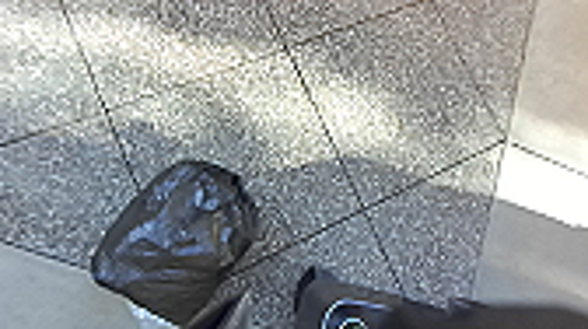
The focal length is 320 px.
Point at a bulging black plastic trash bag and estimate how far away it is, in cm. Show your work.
Location: (180, 236)
Edge pixels: (133, 299), (227, 173)
Span in pixels = √((227 - 133)² + (299 - 173)²) = 157 px
Real span ≈ 31.1 cm
Distance from the camera = focal length × real span / span in pixels = 320 × 31.1 / 157 = 63.4 cm
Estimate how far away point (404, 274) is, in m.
0.930
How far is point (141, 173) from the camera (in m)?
0.844
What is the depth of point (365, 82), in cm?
102.4
